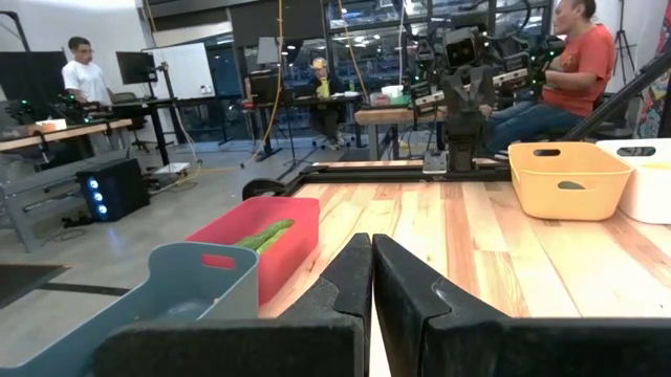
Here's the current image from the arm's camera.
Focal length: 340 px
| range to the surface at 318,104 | 349.1 centimeters |
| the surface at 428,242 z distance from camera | 48.9 centimeters |
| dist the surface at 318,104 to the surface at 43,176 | 243.0 centimeters |
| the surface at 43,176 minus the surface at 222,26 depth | -137.3 centimeters |
